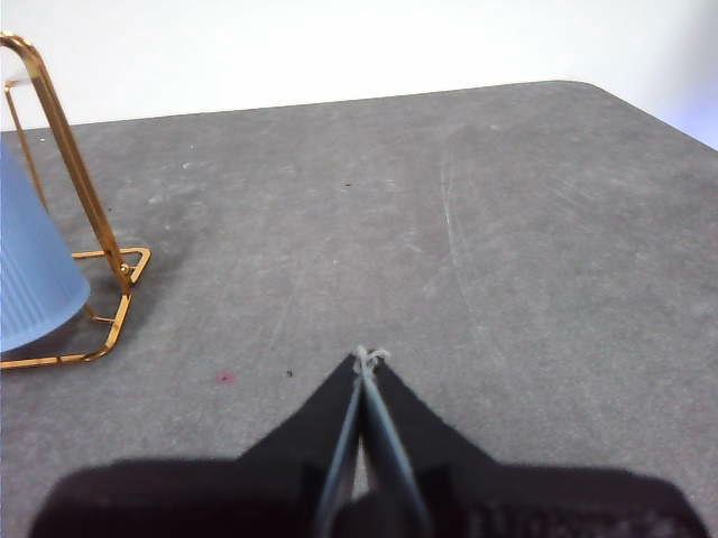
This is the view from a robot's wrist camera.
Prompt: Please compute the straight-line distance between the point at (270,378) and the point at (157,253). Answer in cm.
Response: 17.7 cm

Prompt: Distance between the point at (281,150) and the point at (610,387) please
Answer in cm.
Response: 42.7 cm

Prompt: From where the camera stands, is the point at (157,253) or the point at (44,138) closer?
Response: the point at (157,253)

